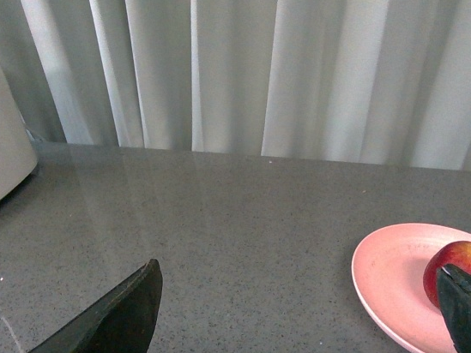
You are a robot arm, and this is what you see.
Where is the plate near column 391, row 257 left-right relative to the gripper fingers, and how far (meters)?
0.165 meters to the right.
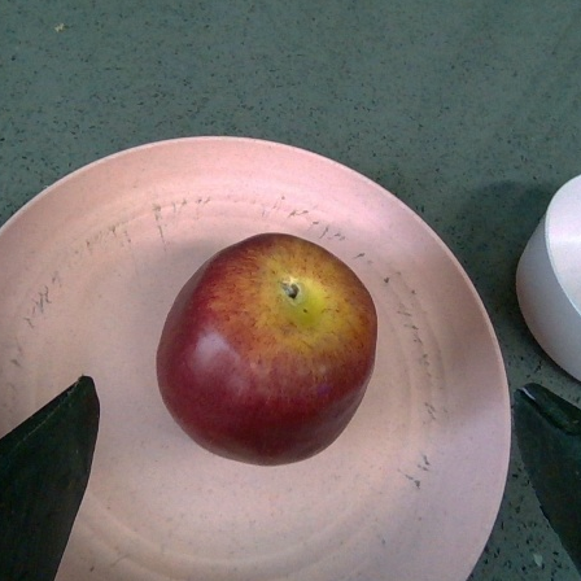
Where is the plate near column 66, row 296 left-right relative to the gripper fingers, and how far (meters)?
0.093 meters to the left.
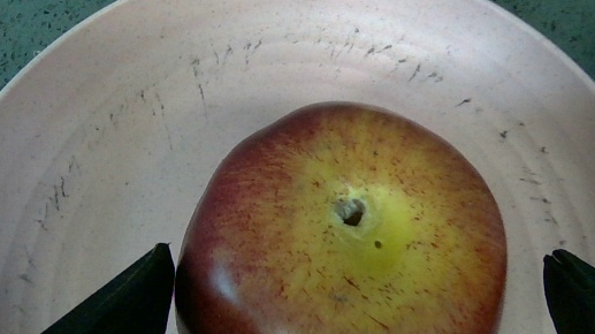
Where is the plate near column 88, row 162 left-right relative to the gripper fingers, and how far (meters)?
0.091 meters to the left.
